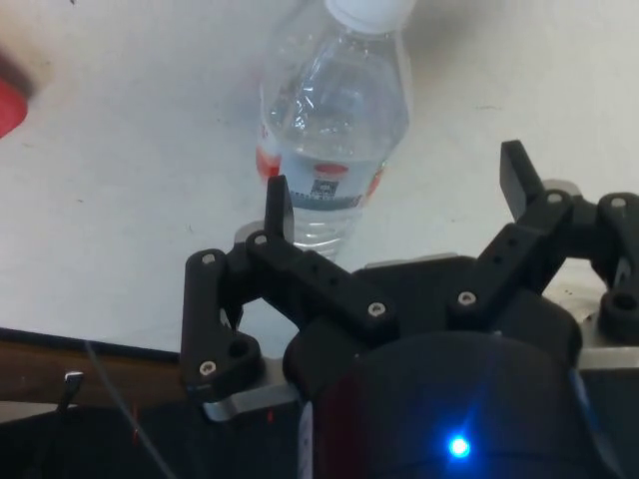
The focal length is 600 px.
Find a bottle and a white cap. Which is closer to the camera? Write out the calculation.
Bottle: at (335, 80), depth ≈ 22.8 cm
White cap: at (362, 15), depth ≈ 20.0 cm
Comparison: 20.0 < 22.8
Closer to the camera: white cap
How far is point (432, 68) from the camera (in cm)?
30.3
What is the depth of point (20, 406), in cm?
140.4
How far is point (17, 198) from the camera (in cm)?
37.7
